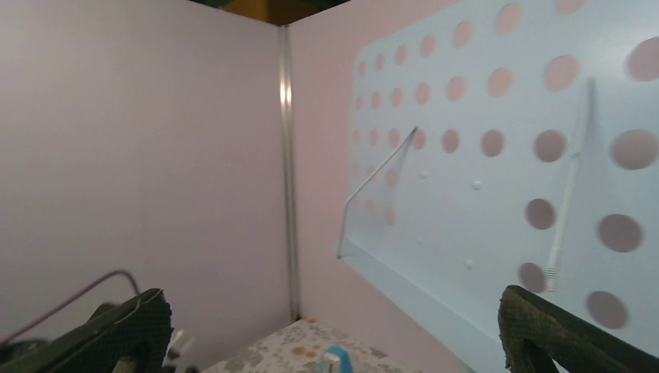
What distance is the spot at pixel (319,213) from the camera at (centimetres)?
103.0cm
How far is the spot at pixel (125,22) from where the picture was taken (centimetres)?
72.1cm
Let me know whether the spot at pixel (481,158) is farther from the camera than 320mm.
no
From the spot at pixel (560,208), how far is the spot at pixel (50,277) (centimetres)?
86.2cm
